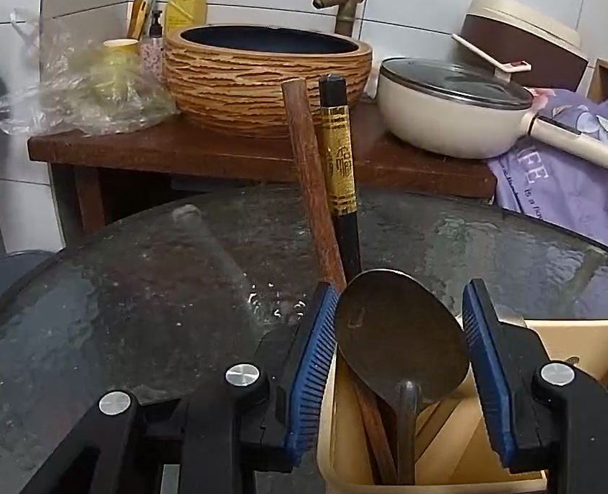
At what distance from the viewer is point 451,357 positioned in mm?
115

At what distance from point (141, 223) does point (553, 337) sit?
43.1cm

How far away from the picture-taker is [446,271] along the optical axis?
44.6 centimetres

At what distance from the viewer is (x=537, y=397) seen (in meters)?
0.07

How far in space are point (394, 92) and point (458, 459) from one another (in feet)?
2.01

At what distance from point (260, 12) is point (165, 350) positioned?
86.9 cm

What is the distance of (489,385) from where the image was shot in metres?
0.08

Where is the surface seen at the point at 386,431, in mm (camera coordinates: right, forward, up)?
(26, 147, -67)

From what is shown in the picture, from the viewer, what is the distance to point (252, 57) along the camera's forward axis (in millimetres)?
596

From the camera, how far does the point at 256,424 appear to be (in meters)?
0.08

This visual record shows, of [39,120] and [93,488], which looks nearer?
[93,488]

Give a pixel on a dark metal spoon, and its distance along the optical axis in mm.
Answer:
[399, 342], 122 mm

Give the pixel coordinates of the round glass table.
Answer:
(151, 305)

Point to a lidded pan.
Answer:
(454, 110)

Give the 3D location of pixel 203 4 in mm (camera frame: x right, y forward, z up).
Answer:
(-258, 892, 538)

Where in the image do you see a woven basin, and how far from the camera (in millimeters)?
(268, 76), 611 millimeters

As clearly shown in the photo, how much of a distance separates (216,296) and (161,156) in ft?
1.10

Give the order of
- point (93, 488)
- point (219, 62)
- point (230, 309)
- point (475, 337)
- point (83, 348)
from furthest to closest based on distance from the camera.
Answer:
point (219, 62) > point (230, 309) > point (83, 348) > point (475, 337) > point (93, 488)

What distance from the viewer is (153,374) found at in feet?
1.02

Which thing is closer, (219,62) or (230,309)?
(230,309)

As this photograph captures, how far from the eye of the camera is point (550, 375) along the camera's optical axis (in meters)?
0.07
